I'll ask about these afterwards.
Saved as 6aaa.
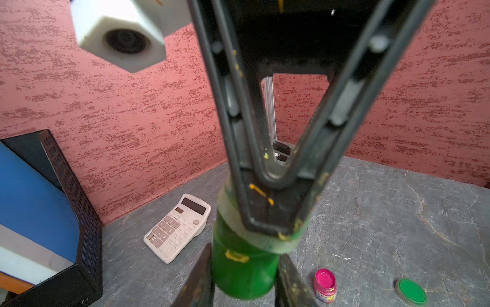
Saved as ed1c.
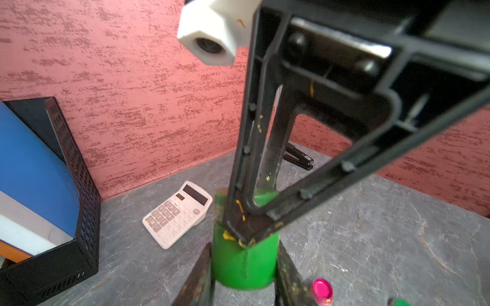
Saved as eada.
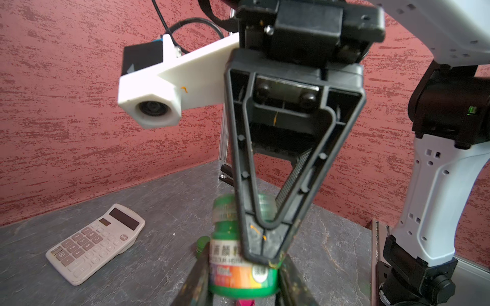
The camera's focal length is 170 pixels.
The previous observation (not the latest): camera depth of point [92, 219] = 393 millimetres
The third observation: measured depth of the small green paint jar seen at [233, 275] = 67 millimetres
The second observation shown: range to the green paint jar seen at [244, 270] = 68 millimetres
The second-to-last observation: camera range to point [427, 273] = 314 millimetres
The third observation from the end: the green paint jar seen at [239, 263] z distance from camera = 65 millimetres
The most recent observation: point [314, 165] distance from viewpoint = 72 millimetres
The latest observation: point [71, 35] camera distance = 420 millimetres
